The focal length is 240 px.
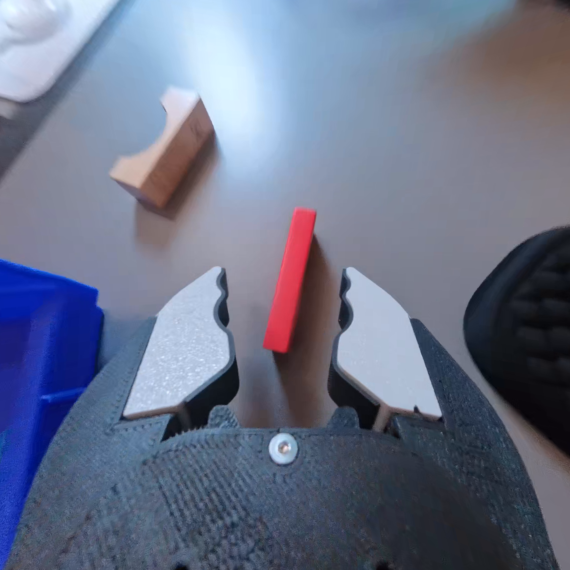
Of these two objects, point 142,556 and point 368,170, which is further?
point 368,170

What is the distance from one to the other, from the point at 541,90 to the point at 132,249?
1.146ft

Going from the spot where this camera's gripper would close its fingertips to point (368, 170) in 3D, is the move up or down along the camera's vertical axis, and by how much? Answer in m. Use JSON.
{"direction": "up", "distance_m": 0.081}

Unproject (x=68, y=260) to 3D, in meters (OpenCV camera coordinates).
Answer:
(-0.178, -0.020, 0.197)

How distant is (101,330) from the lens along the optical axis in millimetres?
178

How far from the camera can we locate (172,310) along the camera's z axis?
93 millimetres

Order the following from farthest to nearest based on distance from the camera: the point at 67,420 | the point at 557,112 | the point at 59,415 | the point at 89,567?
1. the point at 557,112
2. the point at 59,415
3. the point at 67,420
4. the point at 89,567

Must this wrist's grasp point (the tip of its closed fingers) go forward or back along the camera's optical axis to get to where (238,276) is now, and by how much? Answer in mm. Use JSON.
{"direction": "forward", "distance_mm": 34}

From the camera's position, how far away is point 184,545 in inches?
1.50

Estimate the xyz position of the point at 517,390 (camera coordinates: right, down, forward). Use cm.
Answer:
(12.6, 5.7, 13.0)

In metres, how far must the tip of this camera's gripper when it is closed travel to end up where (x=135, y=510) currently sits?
0.116

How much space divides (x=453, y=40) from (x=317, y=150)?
0.162 meters

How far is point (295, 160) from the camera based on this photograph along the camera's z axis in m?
0.198

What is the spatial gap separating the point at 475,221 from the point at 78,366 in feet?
0.905

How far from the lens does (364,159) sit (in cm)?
19.2

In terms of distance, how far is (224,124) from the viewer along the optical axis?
0.709 feet

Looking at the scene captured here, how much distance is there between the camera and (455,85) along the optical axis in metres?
0.200

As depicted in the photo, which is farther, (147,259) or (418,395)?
(147,259)

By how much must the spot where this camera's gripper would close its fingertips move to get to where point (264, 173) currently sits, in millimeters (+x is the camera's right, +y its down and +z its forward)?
(-16, -84, 54)

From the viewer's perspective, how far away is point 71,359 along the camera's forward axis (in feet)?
0.453

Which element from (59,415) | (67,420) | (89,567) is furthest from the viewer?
(59,415)

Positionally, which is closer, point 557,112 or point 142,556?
point 142,556

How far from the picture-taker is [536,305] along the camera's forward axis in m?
0.134

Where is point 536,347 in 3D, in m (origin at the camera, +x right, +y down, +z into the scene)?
(0.135, 0.034, 0.128)

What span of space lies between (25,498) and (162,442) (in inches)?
4.80

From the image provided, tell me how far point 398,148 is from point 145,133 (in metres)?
0.225

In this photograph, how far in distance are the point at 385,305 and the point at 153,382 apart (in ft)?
0.281
